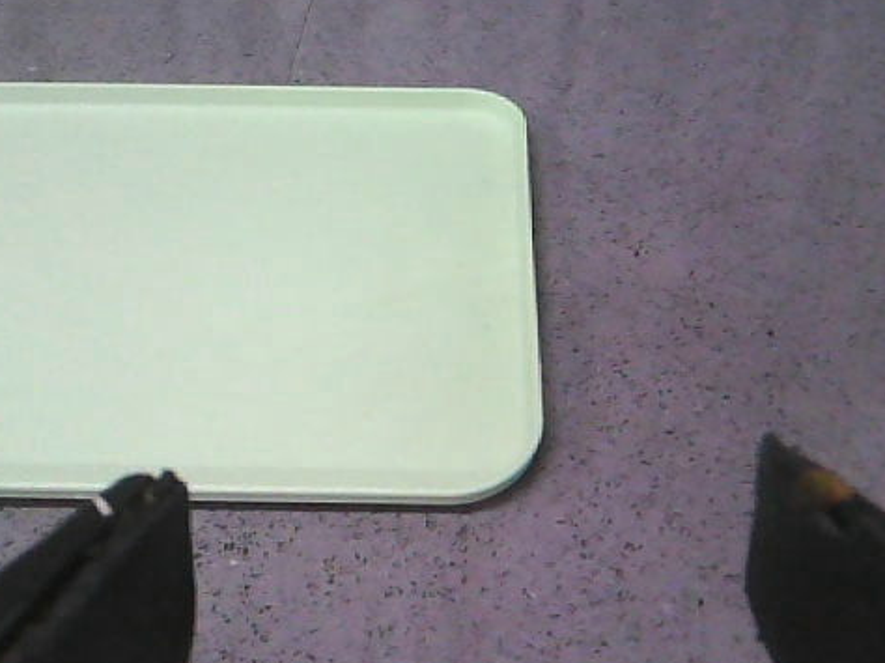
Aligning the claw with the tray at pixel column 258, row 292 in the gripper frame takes 0.09 m left and 0.08 m down.
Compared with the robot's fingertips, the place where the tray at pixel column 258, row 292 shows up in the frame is higher.
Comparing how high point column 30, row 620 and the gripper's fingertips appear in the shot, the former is lower.
